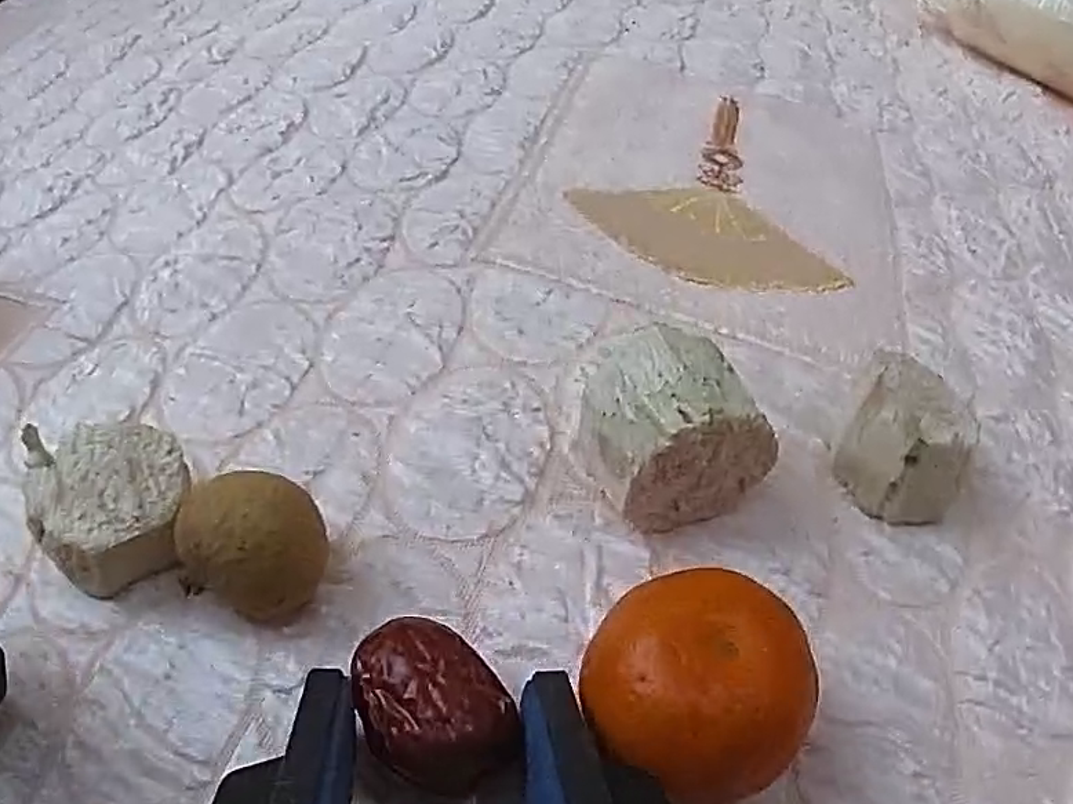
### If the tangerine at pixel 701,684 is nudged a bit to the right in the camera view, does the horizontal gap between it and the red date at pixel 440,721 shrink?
No.

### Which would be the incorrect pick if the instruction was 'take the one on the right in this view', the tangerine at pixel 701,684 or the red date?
The red date.

